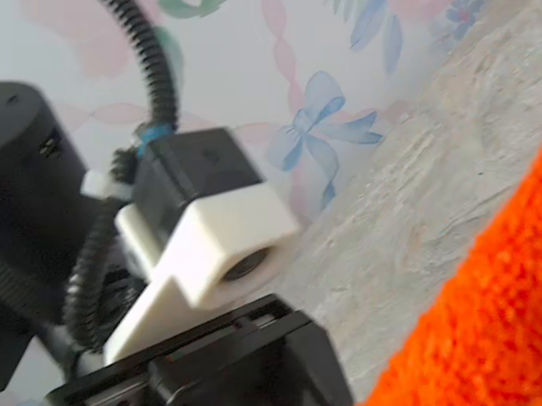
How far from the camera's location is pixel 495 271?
64 millimetres

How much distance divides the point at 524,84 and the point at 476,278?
0.592m

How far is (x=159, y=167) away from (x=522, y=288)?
0.135 metres

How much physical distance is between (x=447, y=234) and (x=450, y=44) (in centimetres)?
40.8

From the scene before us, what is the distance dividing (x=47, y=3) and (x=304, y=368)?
57.1cm

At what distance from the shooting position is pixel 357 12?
777 mm

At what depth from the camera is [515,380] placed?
6.0 cm

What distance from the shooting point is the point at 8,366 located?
0.303 meters

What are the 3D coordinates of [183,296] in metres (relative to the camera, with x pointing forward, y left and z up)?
(0.200, 0.028, -0.031)

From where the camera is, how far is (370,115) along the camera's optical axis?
0.820 meters

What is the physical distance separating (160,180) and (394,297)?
0.407 metres

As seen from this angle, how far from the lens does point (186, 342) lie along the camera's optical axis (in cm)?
22.5

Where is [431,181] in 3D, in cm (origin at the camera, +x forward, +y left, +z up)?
(60.8, -18.7, 2.5)

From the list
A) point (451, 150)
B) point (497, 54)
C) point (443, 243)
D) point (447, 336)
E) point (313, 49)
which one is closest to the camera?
point (447, 336)

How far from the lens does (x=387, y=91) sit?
82.0cm

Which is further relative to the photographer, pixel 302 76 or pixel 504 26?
pixel 302 76

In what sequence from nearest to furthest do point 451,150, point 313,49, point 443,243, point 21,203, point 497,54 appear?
point 21,203, point 443,243, point 451,150, point 497,54, point 313,49

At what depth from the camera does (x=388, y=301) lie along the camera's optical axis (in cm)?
54.7

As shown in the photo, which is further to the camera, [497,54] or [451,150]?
[497,54]

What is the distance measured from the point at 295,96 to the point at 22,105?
55.0 cm

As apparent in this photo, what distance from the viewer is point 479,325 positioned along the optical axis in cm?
6.3

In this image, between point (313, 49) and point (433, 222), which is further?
point (313, 49)

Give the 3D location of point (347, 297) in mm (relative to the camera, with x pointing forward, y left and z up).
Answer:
(604, -88, -100)
